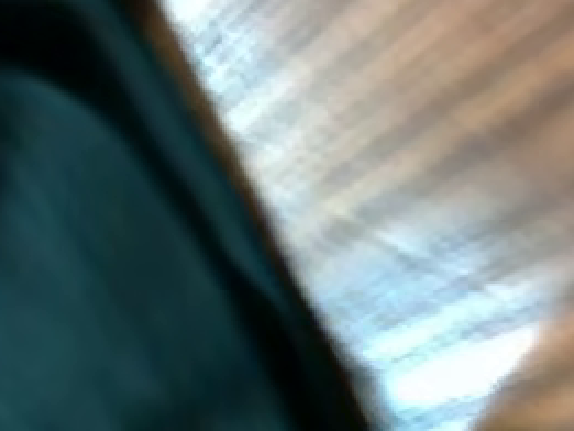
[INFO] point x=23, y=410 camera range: 11 cm
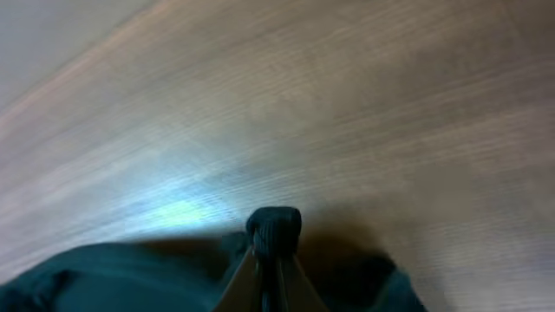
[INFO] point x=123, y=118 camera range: 32 cm
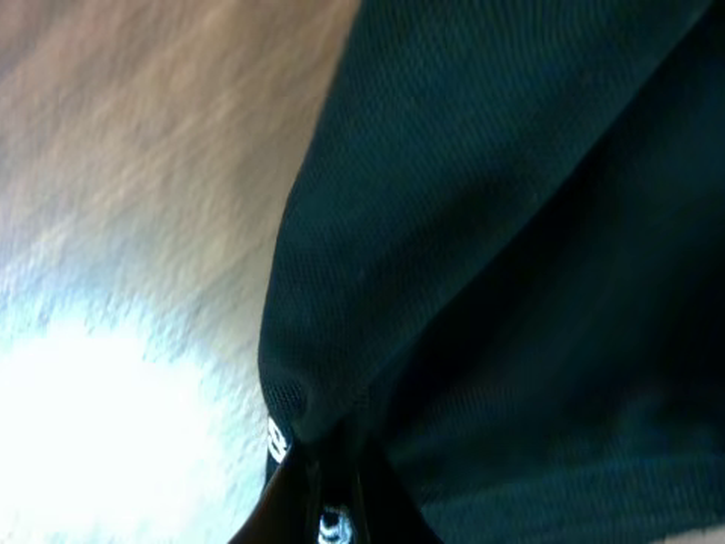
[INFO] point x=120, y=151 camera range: 9 cm
